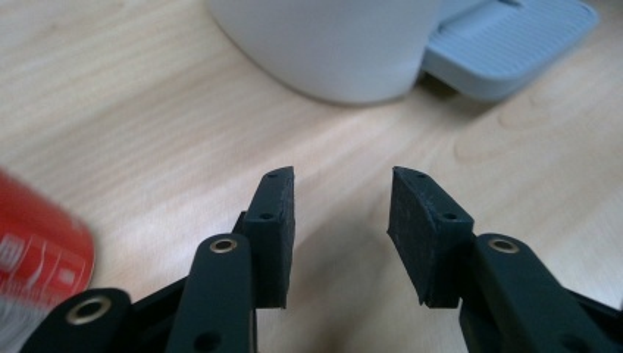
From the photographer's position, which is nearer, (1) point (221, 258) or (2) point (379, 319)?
(1) point (221, 258)

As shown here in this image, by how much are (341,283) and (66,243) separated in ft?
0.370

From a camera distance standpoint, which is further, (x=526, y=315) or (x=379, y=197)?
(x=379, y=197)

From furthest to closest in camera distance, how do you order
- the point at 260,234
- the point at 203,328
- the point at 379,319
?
1. the point at 379,319
2. the point at 260,234
3. the point at 203,328

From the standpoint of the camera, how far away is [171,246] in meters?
0.141

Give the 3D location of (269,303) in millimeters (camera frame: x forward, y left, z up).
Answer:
(80, 11, -32)

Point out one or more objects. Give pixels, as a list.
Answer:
- can [40,258]

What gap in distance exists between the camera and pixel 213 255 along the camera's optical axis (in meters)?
0.067

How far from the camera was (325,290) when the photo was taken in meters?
0.140

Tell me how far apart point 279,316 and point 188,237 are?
0.055 metres

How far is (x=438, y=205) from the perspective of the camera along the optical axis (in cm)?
8.2

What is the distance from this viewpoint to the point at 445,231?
7.5 cm

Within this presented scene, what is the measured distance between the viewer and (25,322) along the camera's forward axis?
4.13 inches

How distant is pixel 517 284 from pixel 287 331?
0.308 feet

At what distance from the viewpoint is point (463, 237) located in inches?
2.97

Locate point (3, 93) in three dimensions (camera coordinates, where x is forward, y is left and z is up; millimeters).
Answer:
(187, 182, 49)

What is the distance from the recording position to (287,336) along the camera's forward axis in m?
0.126

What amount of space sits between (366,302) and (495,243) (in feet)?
0.267
